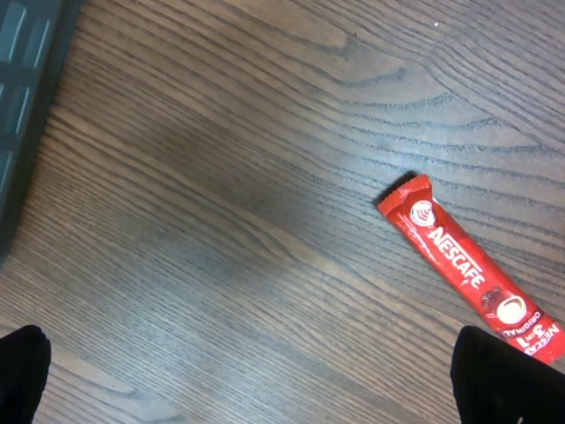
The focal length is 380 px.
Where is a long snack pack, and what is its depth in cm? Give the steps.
Pixel: (524, 325)
Opposite edges: (399, 189), (552, 361)
Size in the image = √((552 − 399)² + (361 − 189)²) = 230 px
Physical size ≈ 14.9 cm
Distance = focal length × physical size ÷ size in the image = 380 × 14.9 ÷ 230 = 24.6 cm
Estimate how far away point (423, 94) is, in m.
0.23
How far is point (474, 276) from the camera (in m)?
0.23
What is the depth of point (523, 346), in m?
0.24
